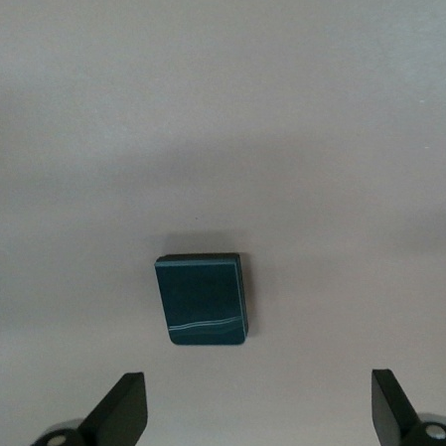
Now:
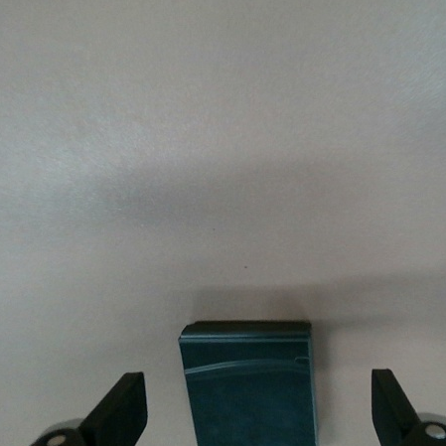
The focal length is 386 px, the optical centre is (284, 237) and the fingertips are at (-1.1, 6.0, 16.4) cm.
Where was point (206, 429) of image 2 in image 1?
[174, 323]
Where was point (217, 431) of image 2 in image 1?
[181, 324]
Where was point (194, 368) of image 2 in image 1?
[165, 283]
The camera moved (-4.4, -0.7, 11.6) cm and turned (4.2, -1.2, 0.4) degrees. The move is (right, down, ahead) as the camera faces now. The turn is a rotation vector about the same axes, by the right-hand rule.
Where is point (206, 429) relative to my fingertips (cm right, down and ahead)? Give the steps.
Match in image 1: (174, 323)
Lens distortion: small
Corrected for the turn = (174, 323) rotated by (-4.2, 1.2, -0.4) degrees = (181, 353)
Disparity in y = 353 − 429 = -76 px
Pixels from centre = 353 − 237 = 116 px
Depth = (focal length × move down − pixels from centre × move ahead) / disparity = (386 × (-0.7) − 116 × 11.6) / (-76) = (-270.2 − 1345.6) / (-76) = -1615.8 / (-76) = 21.3 cm
Right of the camera = (x − centre x) × depth / focal length = (206 − 284) × 21.3 / 386 = -4.3 cm
Down from the camera = (y − centre y) × depth / focal length = (429 − 237) × 21.3 / 386 = 10.6 cm
From the fingertips = (right, down, depth) − fingertips = (-4.3, 10.6, 21.3) − (-1.1, 6.0, 16.4) = (-3.2, 4.6, 4.9) cm
Between the fingers? no
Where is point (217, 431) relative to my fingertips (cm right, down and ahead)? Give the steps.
Match in image 1: (181, 324)
Lens distortion: small
Corrected for the turn = (181, 324) rotated by (-4.2, 1.2, -0.4) degrees = (188, 354)
Disparity in y = 354 − 431 = -77 px
Pixels from centre = 354 − 237 = 117 px
Depth = (focal length × move down − pixels from centre × move ahead) / disparity = (386 × (-0.7) − 117 × 11.6) / (-77) = (-270.2 − 1357.2) / (-77) = -1627.4 / (-77) = 21.1 cm
Right of the camera = (x − centre x) × depth / focal length = (217 − 284) × 21.1 / 386 = -3.7 cm
Down from the camera = (y − centre y) × depth / focal length = (431 − 237) × 21.1 / 386 = 10.6 cm
From the fingertips = (right, down, depth) − fingertips = (-3.7, 10.6, 21.1) − (-1.1, 6.0, 16.4) = (-2.6, 4.6, 4.7) cm
Between the fingers? no
